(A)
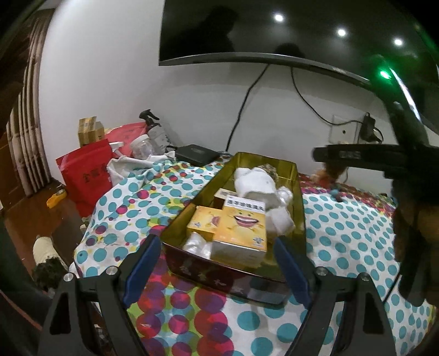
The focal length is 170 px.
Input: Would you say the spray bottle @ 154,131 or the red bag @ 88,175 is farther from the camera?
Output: the spray bottle
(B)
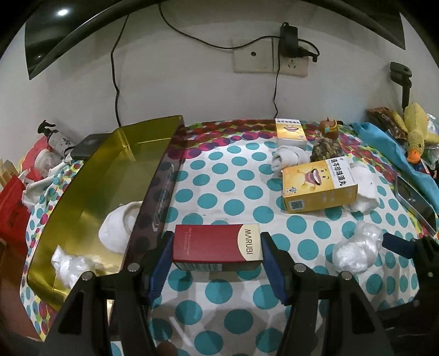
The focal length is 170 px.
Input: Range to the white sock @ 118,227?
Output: 0.127m
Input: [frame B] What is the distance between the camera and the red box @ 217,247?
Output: 0.106m
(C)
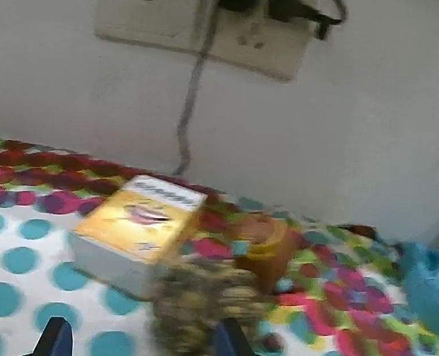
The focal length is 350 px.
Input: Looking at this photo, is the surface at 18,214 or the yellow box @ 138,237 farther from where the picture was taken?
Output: the surface at 18,214
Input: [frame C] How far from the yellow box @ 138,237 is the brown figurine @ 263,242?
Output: 0.069m
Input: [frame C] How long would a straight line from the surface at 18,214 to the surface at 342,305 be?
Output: 0.243m
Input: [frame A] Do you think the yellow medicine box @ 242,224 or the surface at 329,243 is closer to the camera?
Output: the yellow medicine box @ 242,224
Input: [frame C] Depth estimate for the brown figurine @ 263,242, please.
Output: 0.171m
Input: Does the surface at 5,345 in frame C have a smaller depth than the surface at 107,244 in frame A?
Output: yep
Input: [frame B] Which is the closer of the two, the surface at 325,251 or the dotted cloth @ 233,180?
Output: the surface at 325,251
